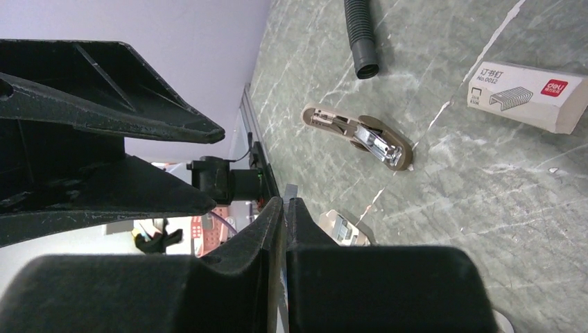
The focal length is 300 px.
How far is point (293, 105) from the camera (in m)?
0.495
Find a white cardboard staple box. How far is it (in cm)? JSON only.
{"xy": [537, 96], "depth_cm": 15.3}
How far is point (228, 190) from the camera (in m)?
0.547
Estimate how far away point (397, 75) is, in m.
0.277
